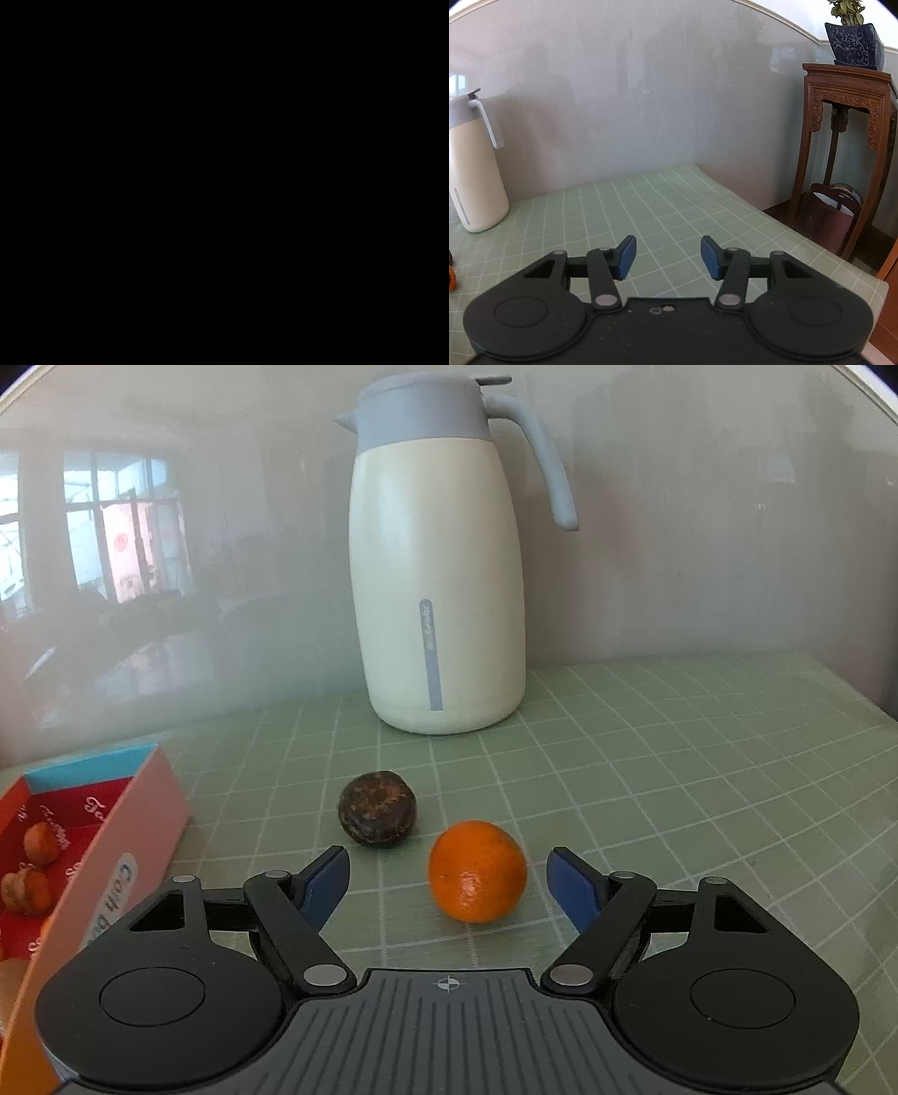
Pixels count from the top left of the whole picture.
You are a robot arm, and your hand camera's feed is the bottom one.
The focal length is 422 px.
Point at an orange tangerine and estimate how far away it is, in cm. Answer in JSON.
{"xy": [477, 871], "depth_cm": 15.8}
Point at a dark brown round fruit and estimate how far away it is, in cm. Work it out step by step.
Pixel: (376, 808)
Edges: (338, 819), (416, 800)
Span in the image = √((416 - 338)² + (819 - 800)²) = 80 px
Real span ≈ 4.3 cm
Depth = focal length × real span / span in the image = 422 × 4.3 / 80 = 22.7 cm
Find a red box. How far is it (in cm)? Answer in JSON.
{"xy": [133, 831], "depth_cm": 18.2}
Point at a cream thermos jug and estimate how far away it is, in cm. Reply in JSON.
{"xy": [438, 588], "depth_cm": 26.1}
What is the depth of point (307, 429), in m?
0.289
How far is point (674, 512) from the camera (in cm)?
35.8
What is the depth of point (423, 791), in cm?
26.4
